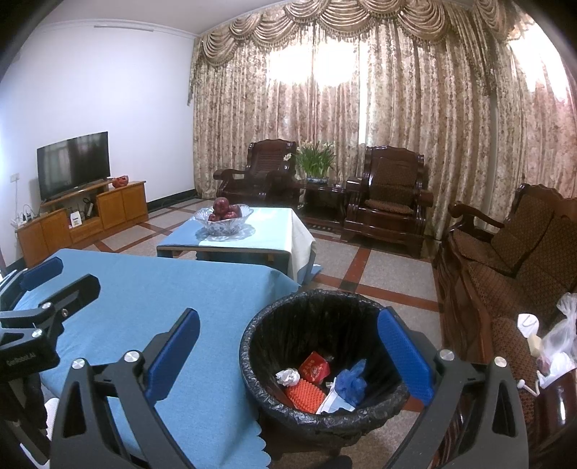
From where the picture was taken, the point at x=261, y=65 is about two hundred forty-seven centimetres away.
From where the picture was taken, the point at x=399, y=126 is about two hundred ten centimetres away.
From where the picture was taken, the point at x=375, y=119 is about two hundred eighteen centimetres away.
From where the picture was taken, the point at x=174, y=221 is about two hundred sixty-six centimetres away.
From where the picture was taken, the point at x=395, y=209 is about one hundred eighty-seven centimetres away.
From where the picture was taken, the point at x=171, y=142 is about three hundred fifteen centimetres away.
